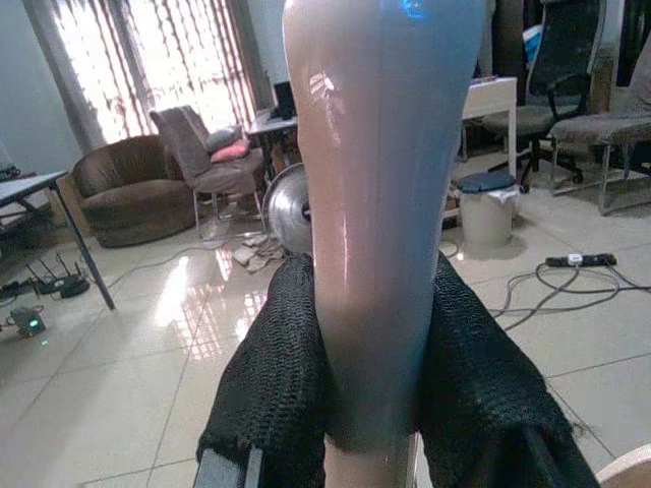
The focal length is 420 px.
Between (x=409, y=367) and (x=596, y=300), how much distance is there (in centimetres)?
148.4

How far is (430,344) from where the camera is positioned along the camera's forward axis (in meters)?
0.072

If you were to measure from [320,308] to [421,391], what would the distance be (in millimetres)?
24

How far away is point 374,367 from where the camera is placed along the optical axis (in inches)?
2.65

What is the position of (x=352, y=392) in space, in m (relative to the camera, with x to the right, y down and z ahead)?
(0.004, 0.025, 0.070)

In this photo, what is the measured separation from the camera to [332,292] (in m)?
0.064

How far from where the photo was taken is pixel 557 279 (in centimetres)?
144.1

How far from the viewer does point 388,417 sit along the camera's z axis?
7.2 cm

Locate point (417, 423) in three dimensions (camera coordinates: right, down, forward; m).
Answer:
(0.016, 0.033, 0.076)

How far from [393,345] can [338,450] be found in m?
0.027

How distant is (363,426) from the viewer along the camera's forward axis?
0.073 metres

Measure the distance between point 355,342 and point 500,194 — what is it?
5.621ft

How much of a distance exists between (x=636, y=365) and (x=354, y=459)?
124.9 centimetres

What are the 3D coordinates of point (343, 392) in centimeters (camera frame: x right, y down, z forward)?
(0.2, 2.5, 7.0)

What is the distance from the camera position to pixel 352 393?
70mm

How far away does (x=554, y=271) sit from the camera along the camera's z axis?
4.873 ft

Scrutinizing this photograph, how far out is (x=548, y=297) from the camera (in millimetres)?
1357

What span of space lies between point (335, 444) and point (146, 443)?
1.215m
